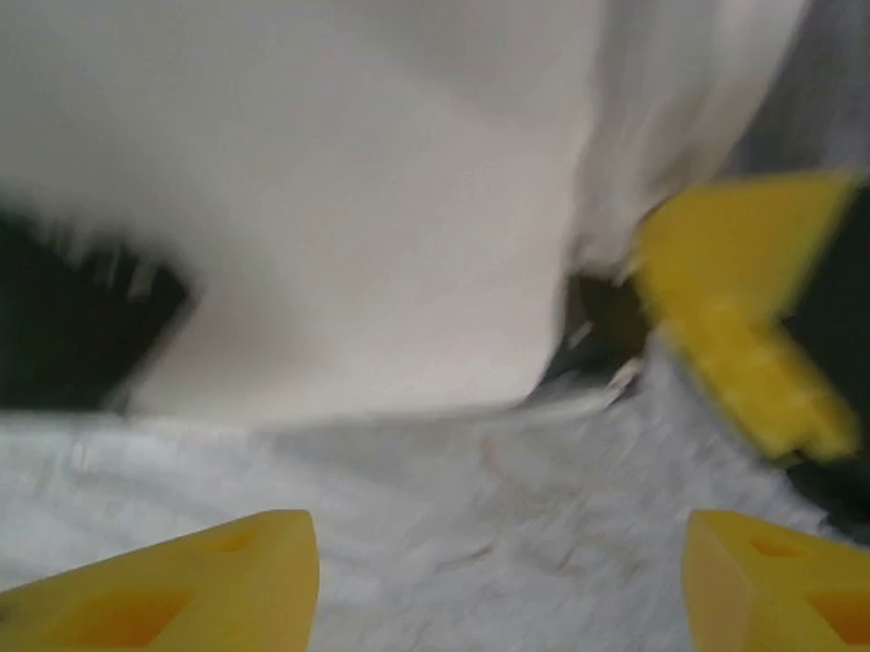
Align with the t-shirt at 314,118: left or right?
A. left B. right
A.
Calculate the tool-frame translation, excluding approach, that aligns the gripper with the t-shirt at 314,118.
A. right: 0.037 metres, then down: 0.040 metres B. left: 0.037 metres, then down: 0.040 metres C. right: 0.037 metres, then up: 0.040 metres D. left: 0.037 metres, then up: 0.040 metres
D.
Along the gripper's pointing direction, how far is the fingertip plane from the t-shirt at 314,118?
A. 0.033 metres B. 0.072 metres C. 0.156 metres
B.
